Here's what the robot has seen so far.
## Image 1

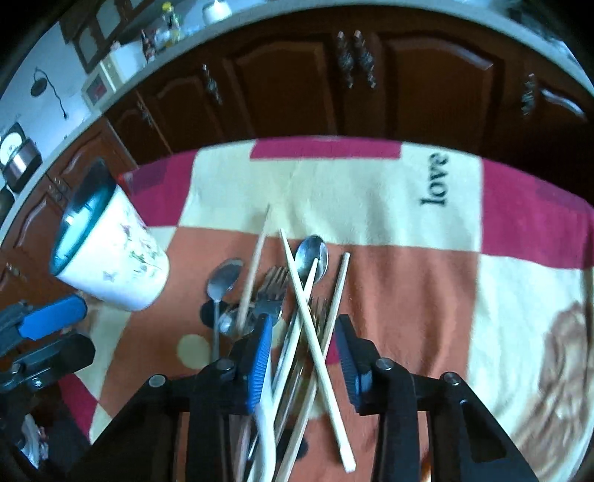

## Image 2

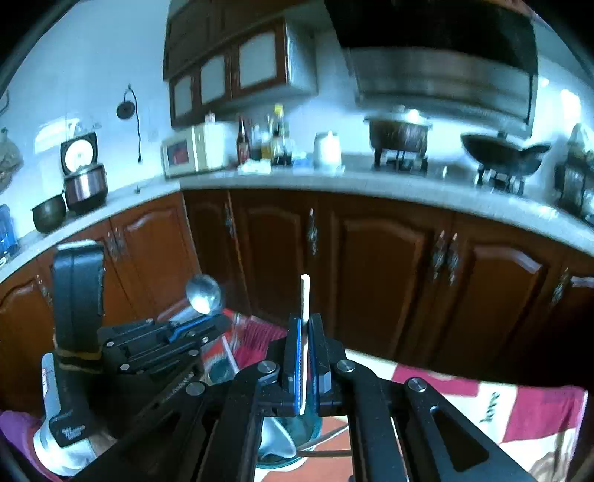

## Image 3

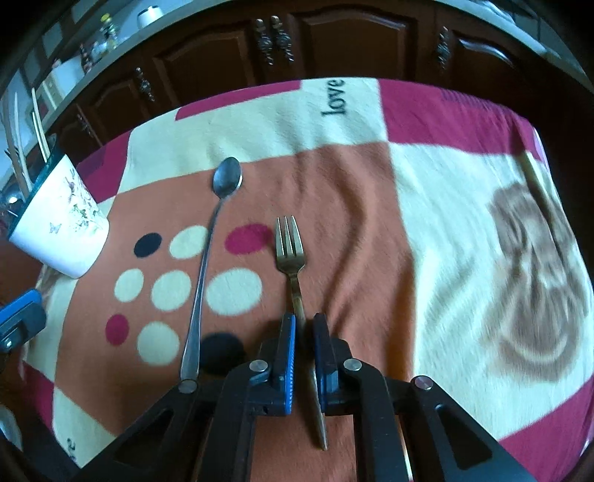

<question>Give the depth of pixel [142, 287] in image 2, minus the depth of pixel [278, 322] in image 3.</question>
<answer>85.4 cm</answer>
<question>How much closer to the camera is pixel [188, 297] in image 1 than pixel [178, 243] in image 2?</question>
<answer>90.5 cm</answer>
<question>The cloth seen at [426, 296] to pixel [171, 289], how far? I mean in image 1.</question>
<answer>~25.0 cm</answer>
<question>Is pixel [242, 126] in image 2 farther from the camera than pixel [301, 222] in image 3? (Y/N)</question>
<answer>Y</answer>
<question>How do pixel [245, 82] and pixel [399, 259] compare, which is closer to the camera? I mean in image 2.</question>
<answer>pixel [399, 259]</answer>
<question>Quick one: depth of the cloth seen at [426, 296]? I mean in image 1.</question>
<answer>~15.8 cm</answer>
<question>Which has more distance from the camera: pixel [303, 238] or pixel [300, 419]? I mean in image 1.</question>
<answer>pixel [303, 238]</answer>
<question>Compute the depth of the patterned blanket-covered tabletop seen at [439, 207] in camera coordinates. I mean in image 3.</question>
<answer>~15.2 cm</answer>
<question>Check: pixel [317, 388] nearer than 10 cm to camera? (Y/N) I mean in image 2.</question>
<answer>Y</answer>
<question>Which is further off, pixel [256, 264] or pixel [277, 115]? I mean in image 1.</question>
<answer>pixel [277, 115]</answer>
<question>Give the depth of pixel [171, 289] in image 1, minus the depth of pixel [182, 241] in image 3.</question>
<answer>5.2 cm</answer>
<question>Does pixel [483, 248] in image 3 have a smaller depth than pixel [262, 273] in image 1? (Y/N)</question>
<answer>Y</answer>
